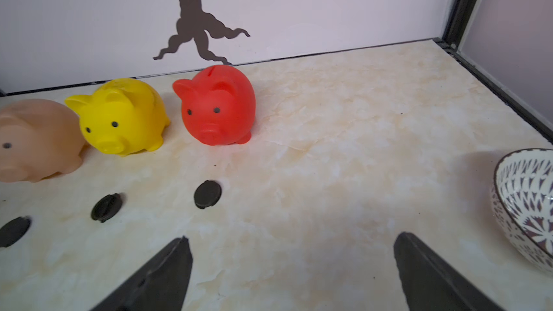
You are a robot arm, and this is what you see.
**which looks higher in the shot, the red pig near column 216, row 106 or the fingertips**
the red pig near column 216, row 106

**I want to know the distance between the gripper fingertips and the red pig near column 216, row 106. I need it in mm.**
231

